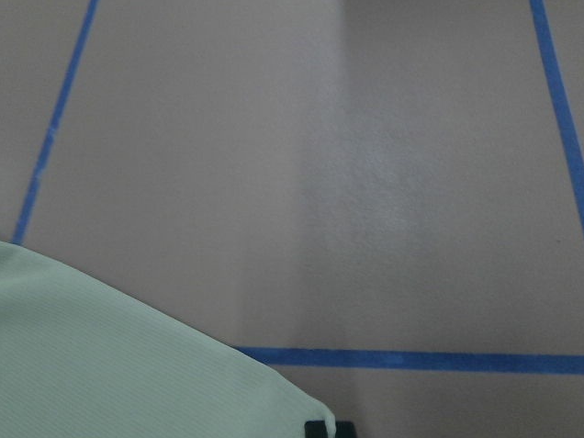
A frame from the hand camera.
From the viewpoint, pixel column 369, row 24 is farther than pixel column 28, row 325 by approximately 2.1 inches.
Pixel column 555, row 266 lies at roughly 9.9 inches from the camera.
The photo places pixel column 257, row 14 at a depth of 14.8 inches.
